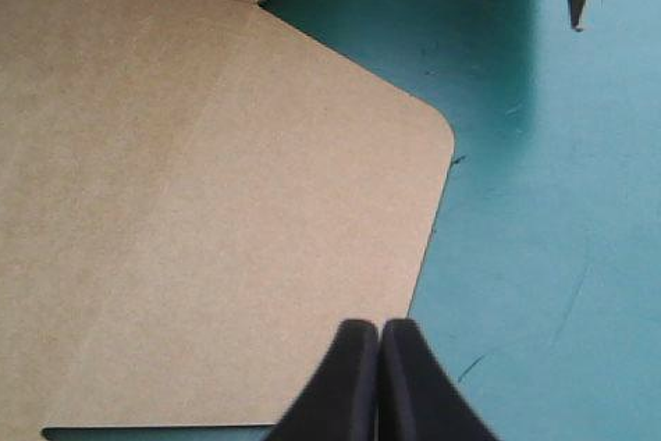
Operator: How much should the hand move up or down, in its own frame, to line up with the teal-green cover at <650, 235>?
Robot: down by 3.0 cm
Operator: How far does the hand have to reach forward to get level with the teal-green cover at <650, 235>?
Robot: 12.2 cm
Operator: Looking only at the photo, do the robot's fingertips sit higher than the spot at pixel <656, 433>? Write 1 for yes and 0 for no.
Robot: 1
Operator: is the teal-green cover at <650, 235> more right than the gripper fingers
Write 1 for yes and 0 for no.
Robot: 1
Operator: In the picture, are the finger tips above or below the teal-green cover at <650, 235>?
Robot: below
